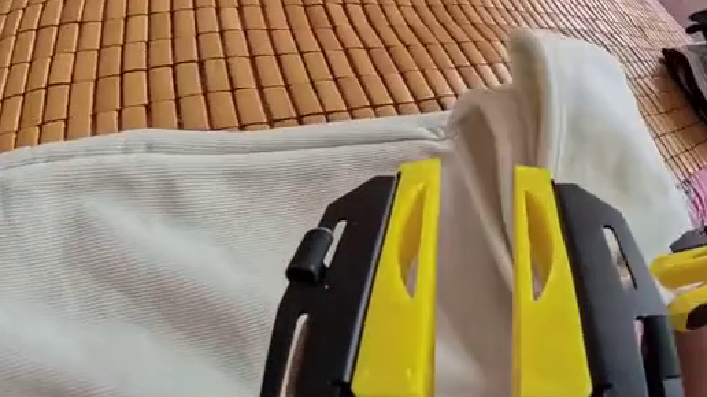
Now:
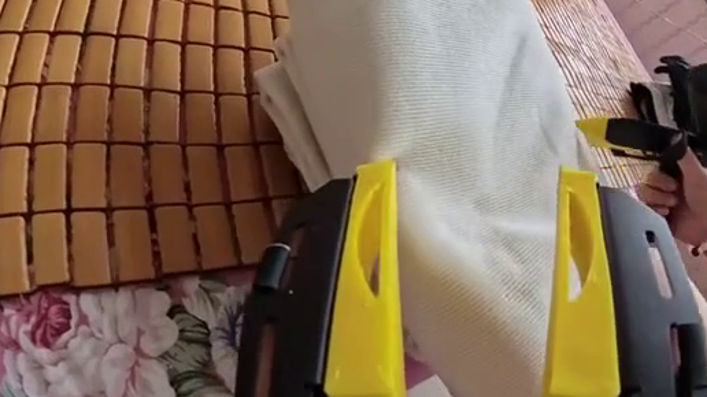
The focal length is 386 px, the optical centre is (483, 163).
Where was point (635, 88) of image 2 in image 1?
[668, 55]
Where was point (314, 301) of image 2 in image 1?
on the gripper
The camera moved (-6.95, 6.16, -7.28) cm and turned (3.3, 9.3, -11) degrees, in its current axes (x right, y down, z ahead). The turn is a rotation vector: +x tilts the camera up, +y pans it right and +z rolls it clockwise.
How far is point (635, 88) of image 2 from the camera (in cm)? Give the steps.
Same point in image 1: (668, 55)
Lens distortion: too large to triangulate
Depth by eye ≈ 84.2 cm
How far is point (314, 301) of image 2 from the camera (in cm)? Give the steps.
Same point in image 1: it moves with the camera, so can't triangulate
Depth by eye ≈ 7.4 cm
